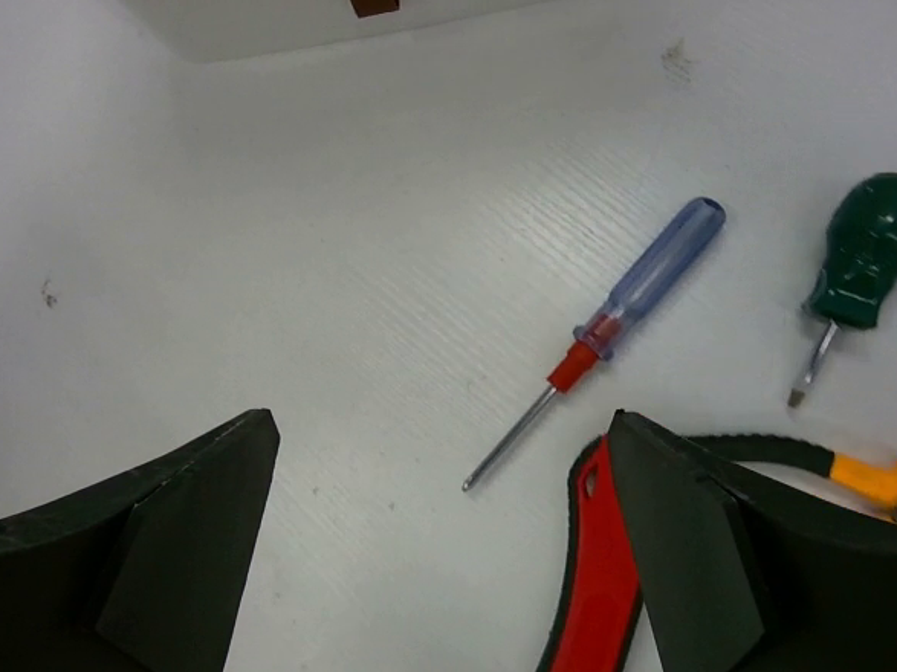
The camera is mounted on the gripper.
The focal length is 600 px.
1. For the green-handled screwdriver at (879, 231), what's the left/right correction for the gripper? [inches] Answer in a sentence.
Centering the tool tip on the green-handled screwdriver at (879, 231) calls for a sideways translation of 6.4 in right.
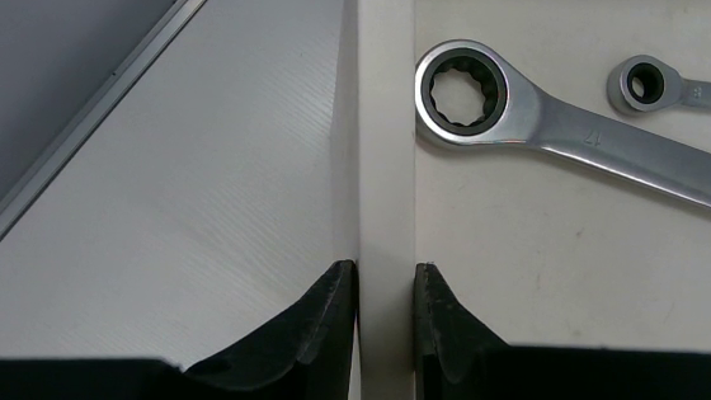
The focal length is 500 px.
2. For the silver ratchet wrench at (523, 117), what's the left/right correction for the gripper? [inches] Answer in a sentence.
Centering the tool tip on the silver ratchet wrench at (523, 117) calls for a sideways translation of 1.6 in right.
